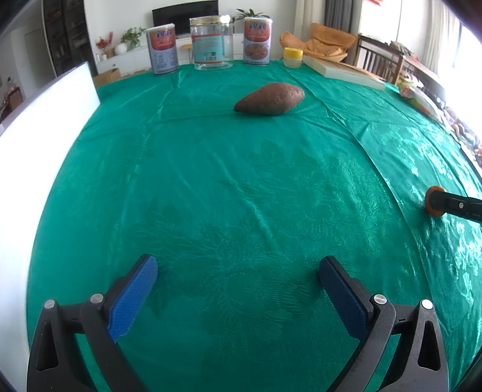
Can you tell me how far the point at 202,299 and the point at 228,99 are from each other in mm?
243

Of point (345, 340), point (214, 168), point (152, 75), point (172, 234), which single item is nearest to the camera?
point (345, 340)

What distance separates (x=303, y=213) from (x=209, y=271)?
0.08m

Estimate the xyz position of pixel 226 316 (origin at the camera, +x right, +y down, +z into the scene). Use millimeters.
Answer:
(-8, 66, 93)

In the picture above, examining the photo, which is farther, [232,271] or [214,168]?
[214,168]

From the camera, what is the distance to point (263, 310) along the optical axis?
96 mm

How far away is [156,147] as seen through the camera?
0.18m

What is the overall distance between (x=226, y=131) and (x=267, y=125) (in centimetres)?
4.6

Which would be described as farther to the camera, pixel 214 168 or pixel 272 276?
pixel 214 168

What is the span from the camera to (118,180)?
0.15 metres

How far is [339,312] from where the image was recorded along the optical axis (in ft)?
0.25

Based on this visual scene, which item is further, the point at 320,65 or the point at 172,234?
the point at 320,65

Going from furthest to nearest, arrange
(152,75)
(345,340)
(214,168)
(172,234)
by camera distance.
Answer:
1. (152,75)
2. (214,168)
3. (172,234)
4. (345,340)

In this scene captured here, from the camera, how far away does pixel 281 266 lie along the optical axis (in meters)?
0.11

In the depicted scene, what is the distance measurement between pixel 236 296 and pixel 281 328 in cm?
3.2

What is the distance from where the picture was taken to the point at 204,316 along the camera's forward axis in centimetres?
9.3

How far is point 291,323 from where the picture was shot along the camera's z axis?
0.09 meters

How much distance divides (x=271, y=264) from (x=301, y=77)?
0.38 m

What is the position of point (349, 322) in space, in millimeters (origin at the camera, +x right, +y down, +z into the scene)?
(50, 56, 64)

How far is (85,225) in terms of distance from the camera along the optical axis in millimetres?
124

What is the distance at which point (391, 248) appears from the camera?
11.5 cm

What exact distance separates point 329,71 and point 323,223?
15.90 inches

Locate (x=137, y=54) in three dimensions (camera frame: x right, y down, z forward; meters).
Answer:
(-1.361, -1.905, 1.814)
